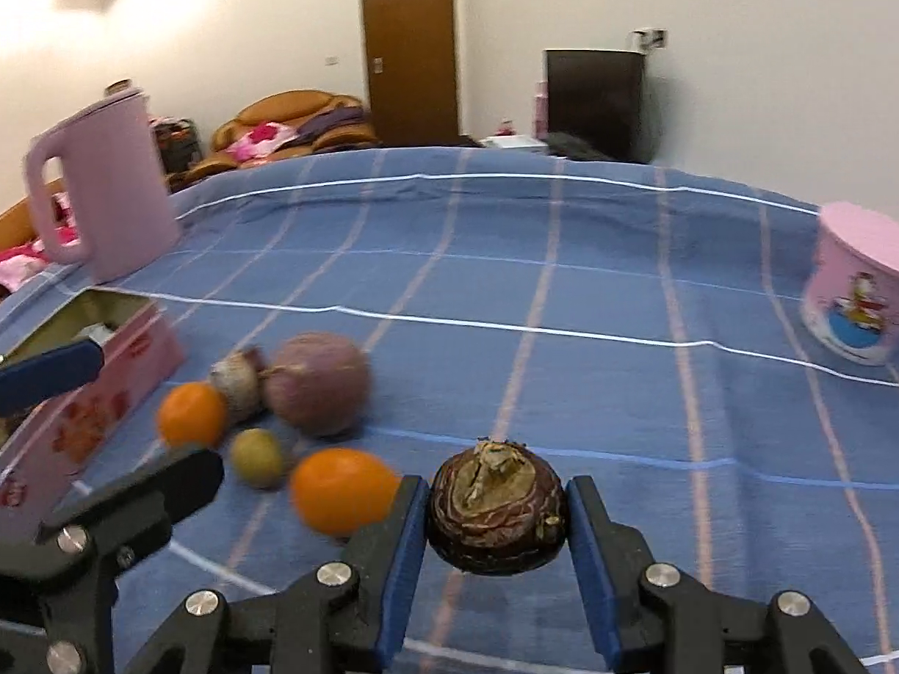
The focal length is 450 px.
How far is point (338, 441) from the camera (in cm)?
20.1
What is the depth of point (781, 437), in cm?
19.3
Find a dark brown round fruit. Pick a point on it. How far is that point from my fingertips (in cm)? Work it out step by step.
Where the fingertips would meet: pixel (497, 495), depth ≈ 12.9 cm
Dark brown round fruit: pixel (498, 513), depth ≈ 10.4 cm
Ahead = object depth - fingertip depth = 10.4 - 12.9 = -2.5 cm
Right of the fingertips ≈ 0.0 cm
Down from the fingertips ≈ -0.3 cm
Straight-line distance = √(ahead² + right² + down²) = √((-2.5)² + 0.0² + (-0.3)²) = 2.5 cm
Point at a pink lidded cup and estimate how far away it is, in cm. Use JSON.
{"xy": [867, 285], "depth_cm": 20.7}
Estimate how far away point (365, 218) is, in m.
0.390
